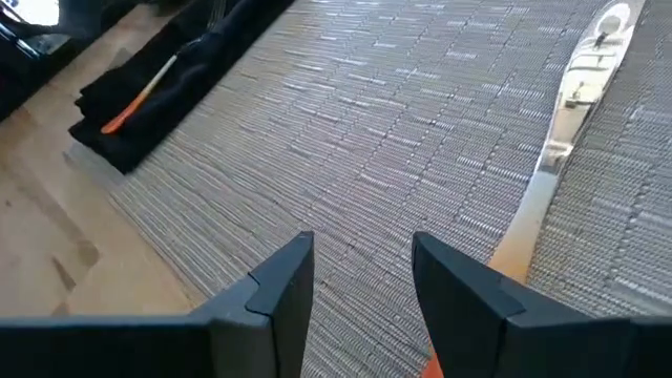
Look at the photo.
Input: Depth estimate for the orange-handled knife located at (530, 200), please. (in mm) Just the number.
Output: 138
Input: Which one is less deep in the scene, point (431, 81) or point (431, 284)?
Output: point (431, 284)
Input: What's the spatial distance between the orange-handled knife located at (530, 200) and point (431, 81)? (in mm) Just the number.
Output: 89
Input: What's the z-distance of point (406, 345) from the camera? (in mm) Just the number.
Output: 128
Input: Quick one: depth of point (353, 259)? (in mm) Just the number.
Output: 155
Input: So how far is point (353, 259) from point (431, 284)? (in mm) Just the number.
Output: 68
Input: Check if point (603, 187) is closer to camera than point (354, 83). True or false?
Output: true
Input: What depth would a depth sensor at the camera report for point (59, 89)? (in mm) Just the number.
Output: 444
